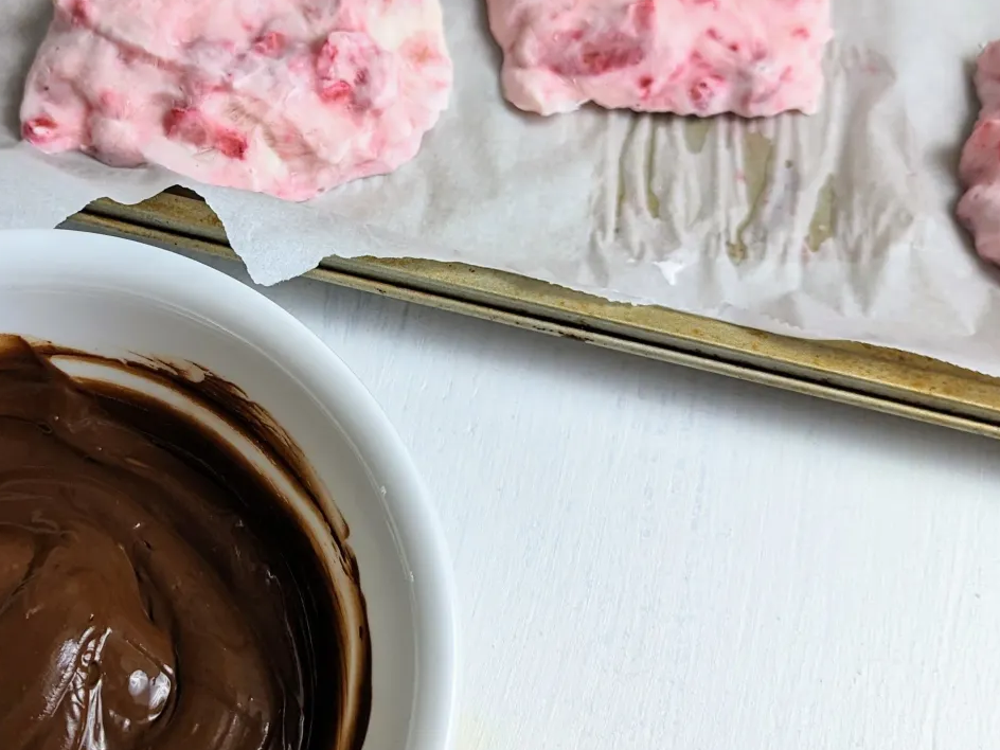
Distance, the melted chocolate at pixel 1,712 to the pink frozen yogurt bark piece at pixel 245,64? No need to be exact. About 18 cm.
the pink frozen yogurt bark piece at pixel 245,64 or the melted chocolate at pixel 1,712 nearer to camera The melted chocolate.
